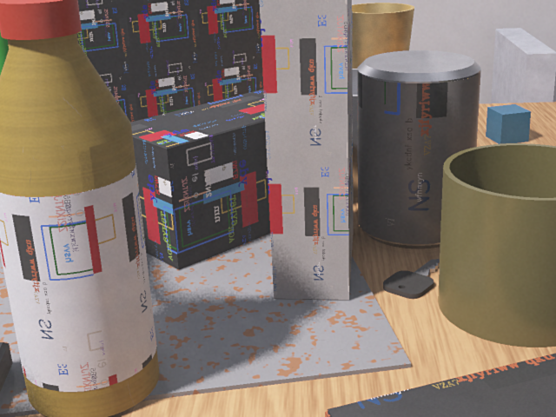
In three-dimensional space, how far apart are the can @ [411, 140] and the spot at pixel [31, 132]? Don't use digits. twenty-four centimetres
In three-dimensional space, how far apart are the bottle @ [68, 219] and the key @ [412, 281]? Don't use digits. twenty-one centimetres
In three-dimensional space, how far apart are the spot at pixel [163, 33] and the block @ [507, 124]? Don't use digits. thirty centimetres
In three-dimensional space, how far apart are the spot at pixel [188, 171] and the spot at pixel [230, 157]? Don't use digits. three centimetres
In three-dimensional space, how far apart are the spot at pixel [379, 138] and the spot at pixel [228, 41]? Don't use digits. twenty-six centimetres
